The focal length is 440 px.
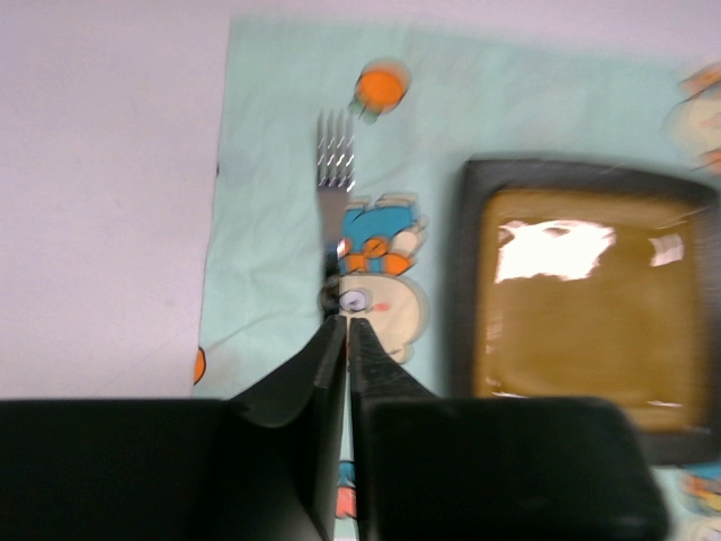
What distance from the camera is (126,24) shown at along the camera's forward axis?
1.021 ft

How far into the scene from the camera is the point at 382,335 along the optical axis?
300 millimetres

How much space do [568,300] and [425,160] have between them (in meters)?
0.14

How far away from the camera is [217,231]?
0.993 feet

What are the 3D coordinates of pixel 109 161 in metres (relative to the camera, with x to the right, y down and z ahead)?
(-0.176, -0.080, 0.303)

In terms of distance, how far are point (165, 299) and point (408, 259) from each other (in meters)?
0.17

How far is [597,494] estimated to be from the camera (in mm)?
30

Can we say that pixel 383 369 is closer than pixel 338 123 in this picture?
Yes

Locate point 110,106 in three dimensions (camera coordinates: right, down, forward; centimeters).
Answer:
(-17.7, -12.0, 30.6)

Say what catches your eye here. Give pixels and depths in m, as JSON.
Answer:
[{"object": "placemat", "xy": [270, 224], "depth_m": 0.305}, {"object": "fork", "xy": [336, 163], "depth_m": 0.310}]

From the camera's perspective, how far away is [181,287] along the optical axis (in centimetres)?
29.9

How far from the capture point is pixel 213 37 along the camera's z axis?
0.31 metres

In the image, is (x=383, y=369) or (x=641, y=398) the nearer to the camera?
(x=383, y=369)

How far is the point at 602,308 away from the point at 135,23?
38.8 cm

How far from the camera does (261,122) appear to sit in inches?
12.22

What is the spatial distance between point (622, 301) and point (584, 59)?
0.18 metres

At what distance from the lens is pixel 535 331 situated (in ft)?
1.00

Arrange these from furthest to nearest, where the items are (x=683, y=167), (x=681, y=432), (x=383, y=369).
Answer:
(x=683, y=167) > (x=681, y=432) > (x=383, y=369)
